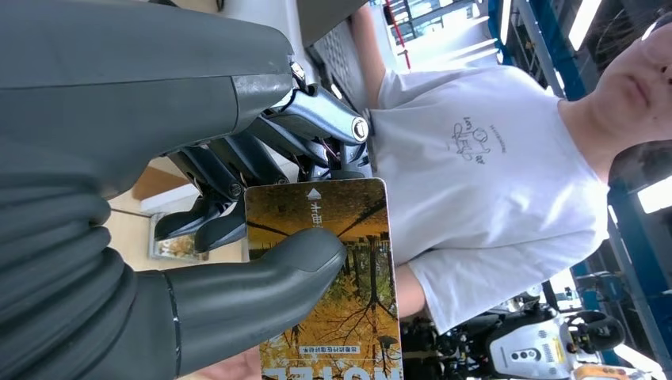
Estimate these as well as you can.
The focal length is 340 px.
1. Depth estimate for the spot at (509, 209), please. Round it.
52 centimetres.
